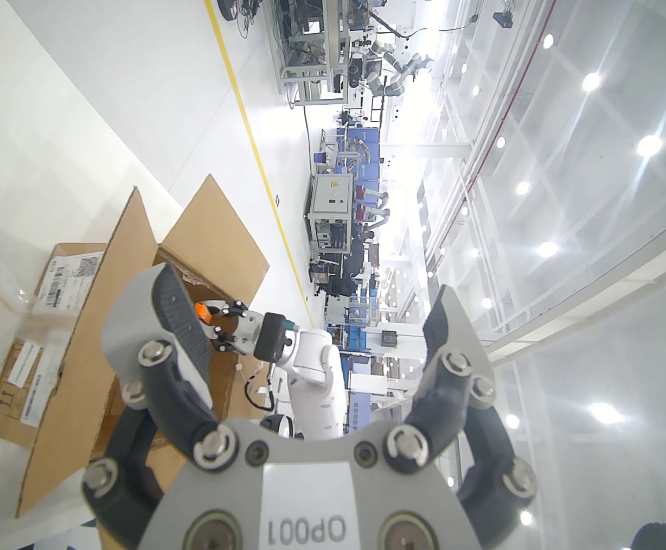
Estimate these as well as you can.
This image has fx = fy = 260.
[INFO] point column 307, row 68 observed depth: 9.6 feet
[INFO] distance from camera to point column 587, row 162: 10.4 feet
[INFO] point column 295, row 272 distance from viewpoint: 14.0 feet
[INFO] camera range to point column 583, row 55: 9.9 feet
